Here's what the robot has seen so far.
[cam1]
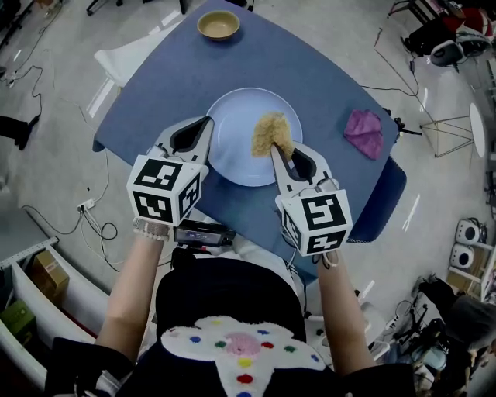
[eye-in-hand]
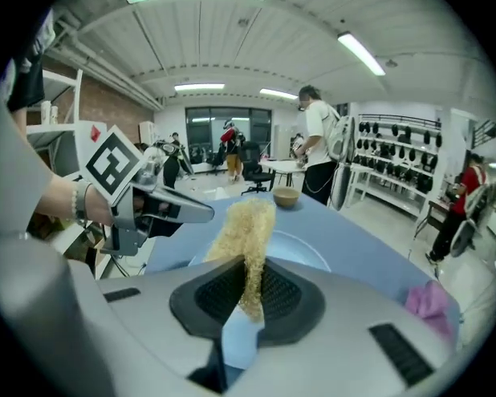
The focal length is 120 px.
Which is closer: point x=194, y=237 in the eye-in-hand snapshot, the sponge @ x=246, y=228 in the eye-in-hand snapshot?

I'd say the sponge @ x=246, y=228 in the eye-in-hand snapshot.

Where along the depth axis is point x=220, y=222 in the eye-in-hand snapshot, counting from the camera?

Approximately 37.0 cm.

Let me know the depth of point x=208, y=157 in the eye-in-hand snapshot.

The depth is 418.4 cm.

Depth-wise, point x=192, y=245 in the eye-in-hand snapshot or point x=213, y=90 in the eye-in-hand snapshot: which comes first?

It looks like point x=192, y=245 in the eye-in-hand snapshot is nearer.

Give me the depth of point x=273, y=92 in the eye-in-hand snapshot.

I'd say 274.7 cm.

